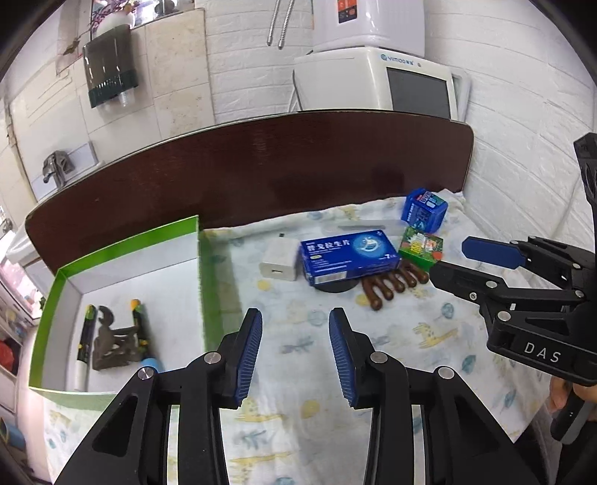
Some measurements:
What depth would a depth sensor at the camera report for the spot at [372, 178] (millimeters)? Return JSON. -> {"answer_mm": 318}
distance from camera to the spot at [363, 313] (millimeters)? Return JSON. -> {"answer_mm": 236}
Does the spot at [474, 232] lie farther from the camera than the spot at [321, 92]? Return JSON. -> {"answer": false}
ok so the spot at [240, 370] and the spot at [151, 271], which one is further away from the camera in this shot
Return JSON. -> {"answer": "spot at [151, 271]"}
